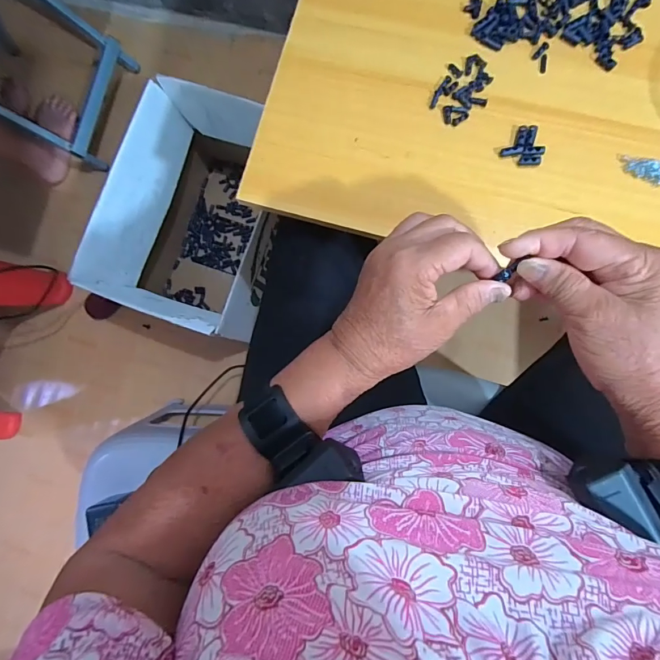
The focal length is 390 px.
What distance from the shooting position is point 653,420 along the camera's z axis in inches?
9.12

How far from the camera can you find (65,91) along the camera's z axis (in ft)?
3.593

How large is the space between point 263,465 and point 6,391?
41.20 inches

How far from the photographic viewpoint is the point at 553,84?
1.250 feet

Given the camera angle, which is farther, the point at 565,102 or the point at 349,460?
the point at 565,102

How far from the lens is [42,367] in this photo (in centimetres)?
96.3

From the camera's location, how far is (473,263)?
0.263 metres

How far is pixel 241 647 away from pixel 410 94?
45.2 centimetres

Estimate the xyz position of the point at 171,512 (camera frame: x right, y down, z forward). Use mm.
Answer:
(-100, 116, 248)

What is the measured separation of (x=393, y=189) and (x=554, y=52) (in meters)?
0.204

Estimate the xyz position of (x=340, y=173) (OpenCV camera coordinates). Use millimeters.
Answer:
(11, -157, 394)

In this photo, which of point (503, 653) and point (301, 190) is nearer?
point (503, 653)

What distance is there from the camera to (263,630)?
6.53 inches

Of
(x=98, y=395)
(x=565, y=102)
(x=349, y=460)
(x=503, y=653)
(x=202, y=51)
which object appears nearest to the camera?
(x=503, y=653)

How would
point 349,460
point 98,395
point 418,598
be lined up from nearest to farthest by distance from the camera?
point 418,598 → point 349,460 → point 98,395

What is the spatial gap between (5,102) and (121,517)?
120.9 cm

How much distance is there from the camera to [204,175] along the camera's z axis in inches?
37.80

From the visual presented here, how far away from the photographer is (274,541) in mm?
197

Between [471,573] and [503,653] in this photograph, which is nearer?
[503,653]

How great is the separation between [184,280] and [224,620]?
33.55 inches

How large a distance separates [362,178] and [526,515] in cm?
31.8

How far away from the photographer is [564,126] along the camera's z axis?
0.376 meters

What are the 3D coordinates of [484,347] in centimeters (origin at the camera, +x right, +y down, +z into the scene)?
(31.9, 3.7, 81.2)
